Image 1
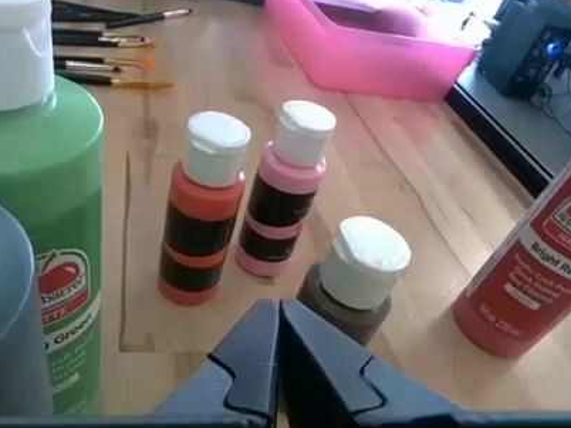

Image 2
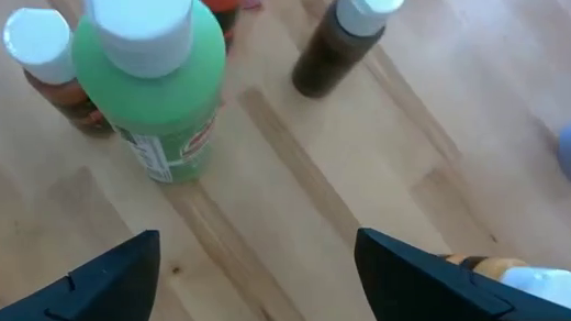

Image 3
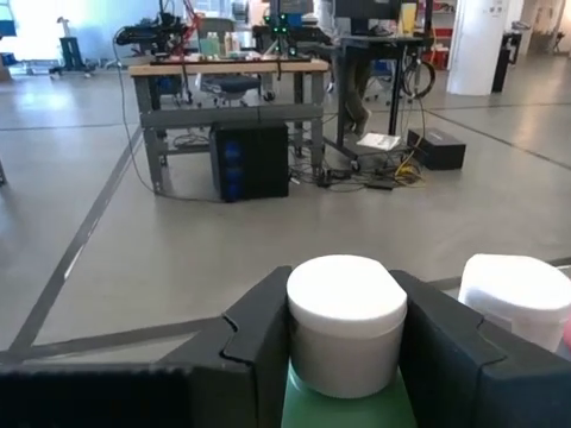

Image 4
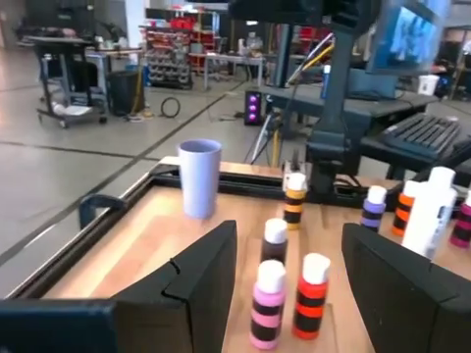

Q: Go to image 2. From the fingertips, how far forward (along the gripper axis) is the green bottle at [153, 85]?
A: 1.6 centimeters
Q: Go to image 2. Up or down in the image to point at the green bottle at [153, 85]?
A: Up
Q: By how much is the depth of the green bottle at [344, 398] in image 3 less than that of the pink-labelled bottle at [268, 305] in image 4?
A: 23.5 centimeters
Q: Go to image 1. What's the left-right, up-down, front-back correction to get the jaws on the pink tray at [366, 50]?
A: Right 11.2 centimeters, then up 7.4 centimeters, then forward 40.1 centimeters
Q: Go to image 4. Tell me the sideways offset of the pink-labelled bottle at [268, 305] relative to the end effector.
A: Left 0.4 centimeters
